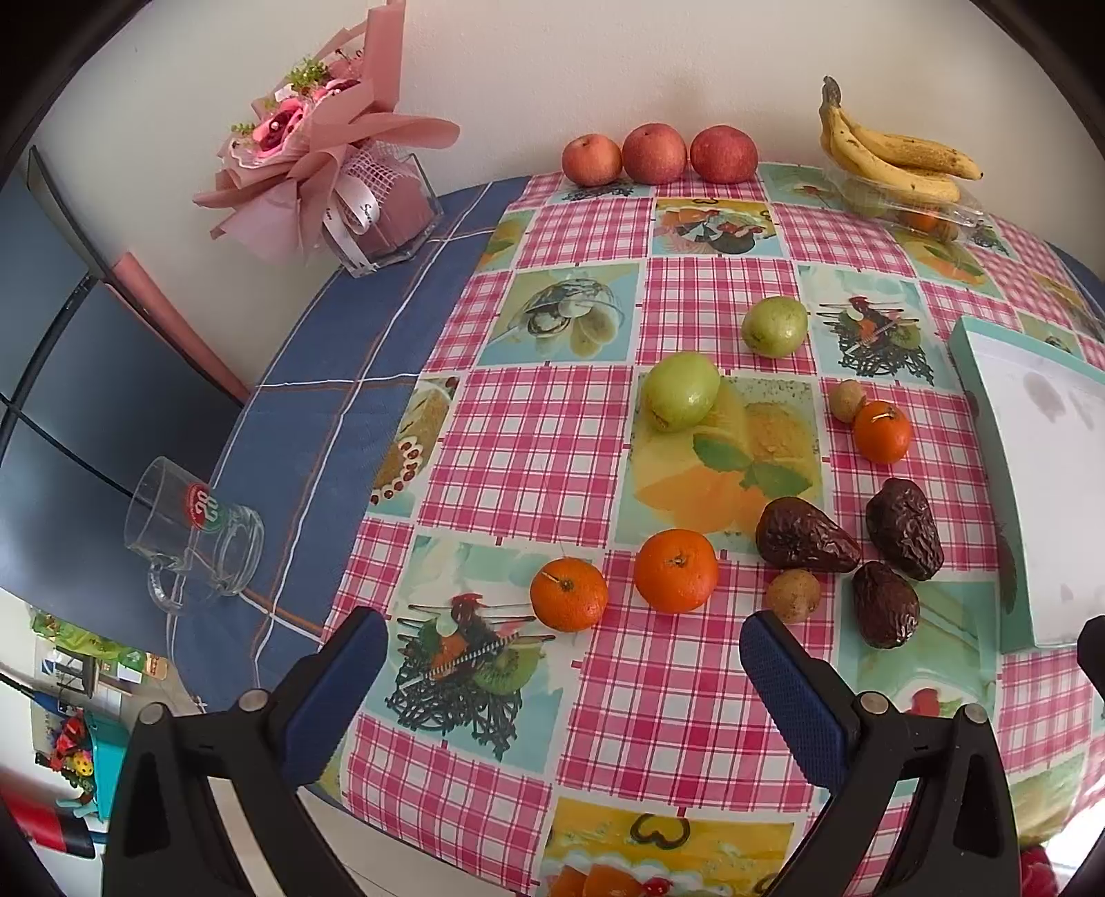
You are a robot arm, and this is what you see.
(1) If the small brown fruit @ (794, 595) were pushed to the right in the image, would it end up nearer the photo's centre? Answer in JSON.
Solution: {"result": "no"}
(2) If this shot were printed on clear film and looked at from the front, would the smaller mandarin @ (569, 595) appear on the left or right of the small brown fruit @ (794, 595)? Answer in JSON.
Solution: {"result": "left"}
